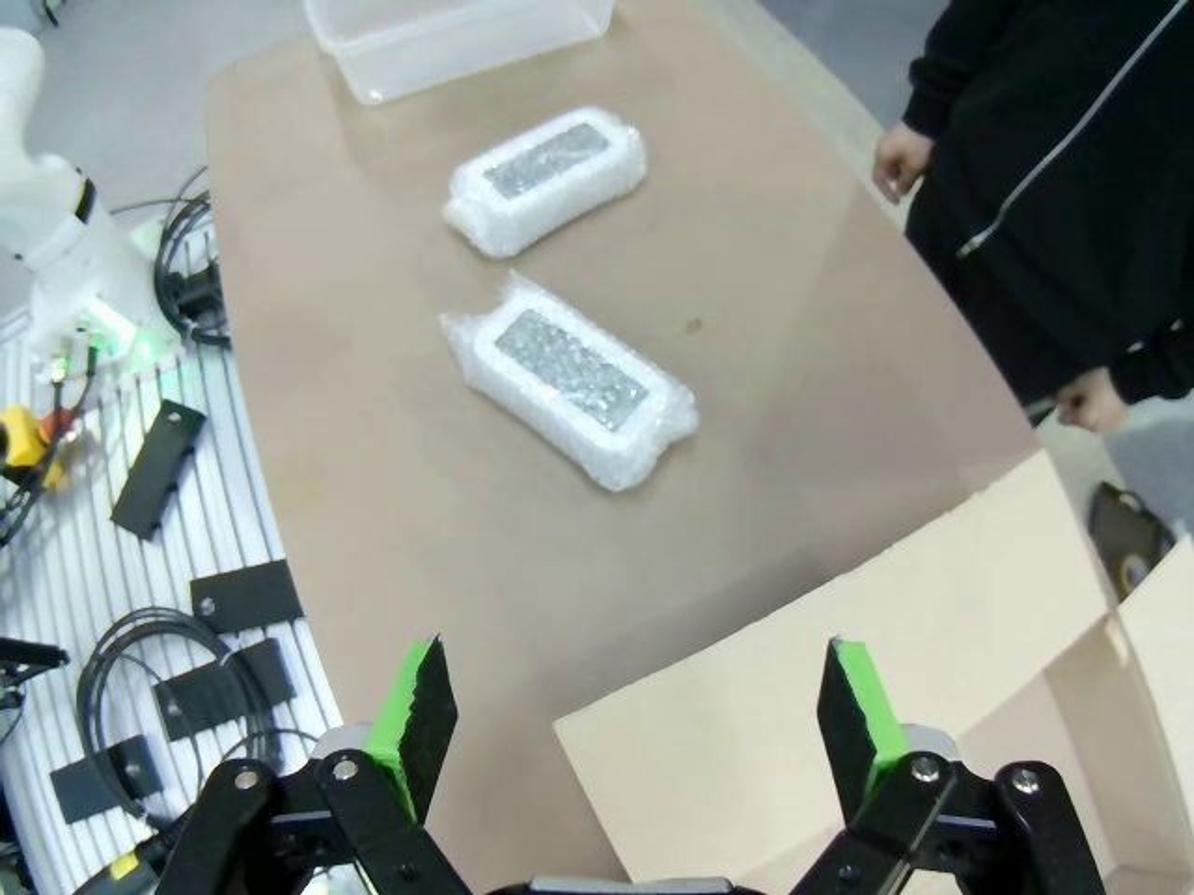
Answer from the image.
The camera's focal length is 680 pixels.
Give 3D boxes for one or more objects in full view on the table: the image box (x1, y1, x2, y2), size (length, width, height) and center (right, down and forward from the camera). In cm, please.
- bubble wrapped package: [444, 108, 647, 259]; [17.0, 8.7, 5.2]; [-4.4, -22.3, 54.7] cm

